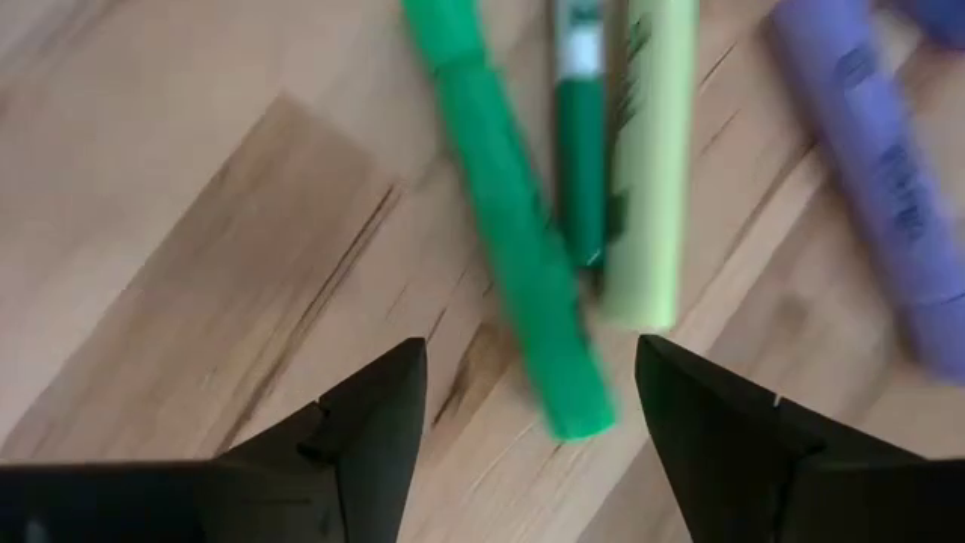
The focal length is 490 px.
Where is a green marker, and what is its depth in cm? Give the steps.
Position in the image: (581, 85)
Endpoints: (558, 132), (603, 132)
Apparent size = 603 - 558 = 45 px
Actual size ≈ 1.1 cm
Depth = focal length × actual size / apparent size = 490 × 1.1 / 45 = 12.0 cm
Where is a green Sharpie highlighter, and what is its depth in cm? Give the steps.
Position in the image: (520, 236)
Endpoints: (477, 225), (541, 203)
Apparent size = √((541 - 477)² + (225 - 203)²) = 68 px
Actual size ≈ 1.7 cm
Depth = focal length × actual size / apparent size = 490 × 1.7 / 68 = 12.2 cm
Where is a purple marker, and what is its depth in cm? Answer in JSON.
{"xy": [849, 91], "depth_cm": 12.8}
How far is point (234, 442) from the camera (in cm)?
11.7
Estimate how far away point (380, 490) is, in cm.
7.5
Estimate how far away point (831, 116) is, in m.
0.132
